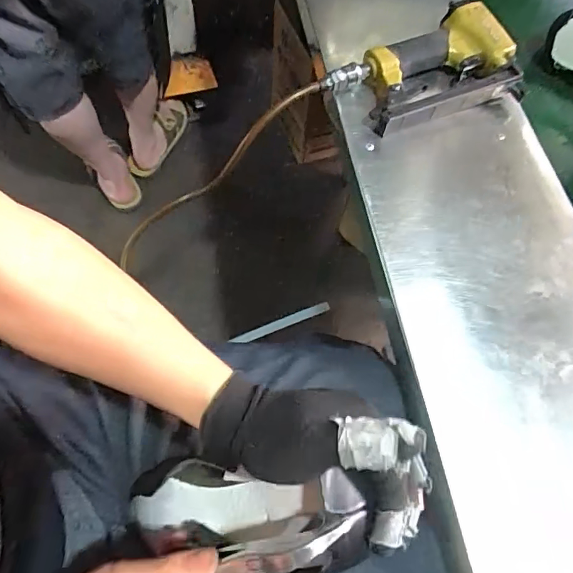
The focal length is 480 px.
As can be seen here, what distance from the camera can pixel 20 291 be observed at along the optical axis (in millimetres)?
301

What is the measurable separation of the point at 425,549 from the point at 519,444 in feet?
0.377

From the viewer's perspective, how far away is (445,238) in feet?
1.544

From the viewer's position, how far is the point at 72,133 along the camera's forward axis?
0.984 meters

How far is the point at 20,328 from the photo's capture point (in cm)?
31.2

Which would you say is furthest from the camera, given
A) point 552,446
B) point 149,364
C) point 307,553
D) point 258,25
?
point 258,25

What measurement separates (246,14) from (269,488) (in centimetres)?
130.0

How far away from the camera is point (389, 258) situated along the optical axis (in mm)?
456

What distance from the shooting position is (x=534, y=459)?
1.306ft

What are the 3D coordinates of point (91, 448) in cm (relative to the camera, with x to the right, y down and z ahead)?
(-17.0, 14.0, 43.3)

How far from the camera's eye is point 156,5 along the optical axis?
878 mm

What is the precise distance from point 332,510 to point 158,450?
203 millimetres

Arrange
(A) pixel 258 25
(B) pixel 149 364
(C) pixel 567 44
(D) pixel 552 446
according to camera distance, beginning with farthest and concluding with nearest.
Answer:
(A) pixel 258 25 > (C) pixel 567 44 > (D) pixel 552 446 > (B) pixel 149 364

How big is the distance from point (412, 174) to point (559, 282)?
0.585 ft

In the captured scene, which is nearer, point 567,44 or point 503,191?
point 503,191

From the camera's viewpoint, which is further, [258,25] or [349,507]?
[258,25]

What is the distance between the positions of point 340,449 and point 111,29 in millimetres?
950

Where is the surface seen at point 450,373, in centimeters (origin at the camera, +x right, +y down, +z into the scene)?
(14.6, 7.7, 42.5)

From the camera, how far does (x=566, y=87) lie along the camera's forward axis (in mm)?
640

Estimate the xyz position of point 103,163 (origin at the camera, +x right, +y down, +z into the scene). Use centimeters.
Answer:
(-40.6, -27.6, 108.0)

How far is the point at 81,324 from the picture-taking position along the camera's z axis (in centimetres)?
30.6

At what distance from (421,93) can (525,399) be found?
33.2 cm

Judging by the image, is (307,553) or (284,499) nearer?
(307,553)
